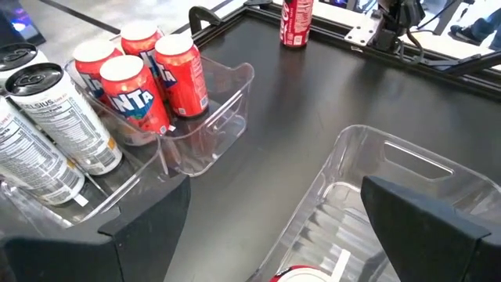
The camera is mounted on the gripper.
To line up with the bin at <391, 168>, should the gripper head left or head right?
[a] right
[b] left
a
If we want the gripper closer to the silver cans at <47, 117>, do we nudge it right or left?
[a] left
[b] right
a
Up or down in the image: which way must the silver cans at <47, 117> move to reach the bin at <391, 168>?
[a] down
[b] up
a
